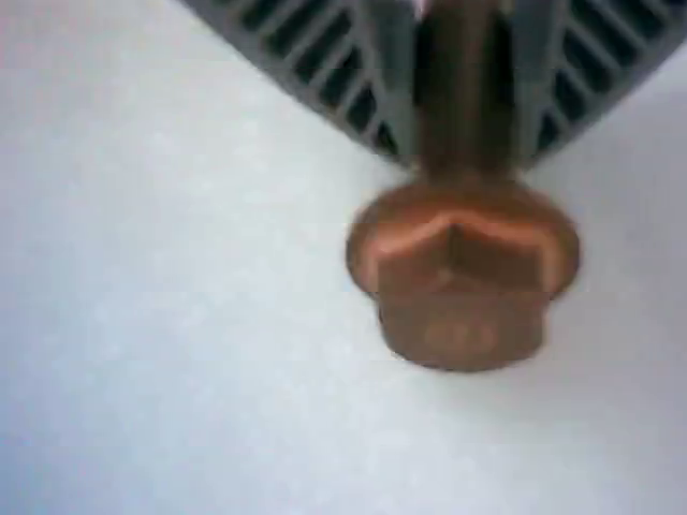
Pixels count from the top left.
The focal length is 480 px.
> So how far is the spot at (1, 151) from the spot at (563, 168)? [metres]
0.128
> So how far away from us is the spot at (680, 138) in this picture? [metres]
0.111
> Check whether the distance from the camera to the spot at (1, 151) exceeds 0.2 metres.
No.
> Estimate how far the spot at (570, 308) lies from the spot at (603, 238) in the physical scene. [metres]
0.022
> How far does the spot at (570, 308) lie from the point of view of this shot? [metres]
0.134
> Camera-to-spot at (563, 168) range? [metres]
0.113
